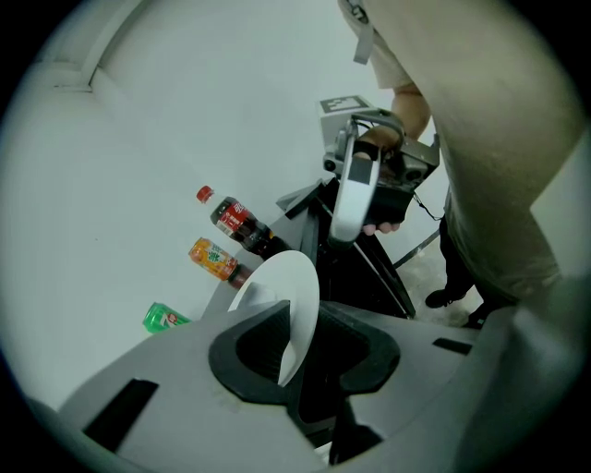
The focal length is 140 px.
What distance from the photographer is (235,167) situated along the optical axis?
559 mm

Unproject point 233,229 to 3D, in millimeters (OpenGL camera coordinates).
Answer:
(-111, 9, -224)

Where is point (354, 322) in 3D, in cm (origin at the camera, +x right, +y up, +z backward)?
(3.1, -4.9, -6.6)

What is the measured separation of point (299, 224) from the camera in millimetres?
231

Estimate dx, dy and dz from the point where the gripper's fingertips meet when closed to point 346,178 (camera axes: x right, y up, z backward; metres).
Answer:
(0.033, 0.101, -0.001)

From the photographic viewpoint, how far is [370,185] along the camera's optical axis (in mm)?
106

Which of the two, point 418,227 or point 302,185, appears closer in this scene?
point 302,185

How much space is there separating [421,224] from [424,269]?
348mm

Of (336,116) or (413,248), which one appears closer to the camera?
(336,116)

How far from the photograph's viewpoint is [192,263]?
1.365ft

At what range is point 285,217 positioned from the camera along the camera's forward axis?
0.313 m

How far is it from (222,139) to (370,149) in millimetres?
640

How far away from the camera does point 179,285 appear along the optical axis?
13.56 inches

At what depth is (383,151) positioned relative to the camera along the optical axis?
0.125m

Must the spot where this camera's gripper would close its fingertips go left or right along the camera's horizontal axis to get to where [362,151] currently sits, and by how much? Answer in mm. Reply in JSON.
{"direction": "right", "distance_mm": 59}

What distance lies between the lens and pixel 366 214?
108 mm

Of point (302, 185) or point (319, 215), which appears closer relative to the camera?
point (319, 215)

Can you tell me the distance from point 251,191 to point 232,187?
0.095 metres

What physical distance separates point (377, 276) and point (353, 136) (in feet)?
1.563

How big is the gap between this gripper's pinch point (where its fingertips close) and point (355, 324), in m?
0.051

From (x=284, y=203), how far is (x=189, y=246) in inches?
15.75

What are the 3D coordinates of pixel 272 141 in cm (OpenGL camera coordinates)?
(-10.9, 39.8, -52.7)

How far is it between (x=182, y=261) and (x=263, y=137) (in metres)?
0.579

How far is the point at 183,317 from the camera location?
215mm

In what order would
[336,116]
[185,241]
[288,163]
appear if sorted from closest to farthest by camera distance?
1. [336,116]
2. [185,241]
3. [288,163]

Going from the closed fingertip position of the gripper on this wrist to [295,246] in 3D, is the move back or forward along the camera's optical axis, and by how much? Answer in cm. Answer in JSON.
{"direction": "forward", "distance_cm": 8.2}

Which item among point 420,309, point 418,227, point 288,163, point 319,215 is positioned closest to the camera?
point 319,215
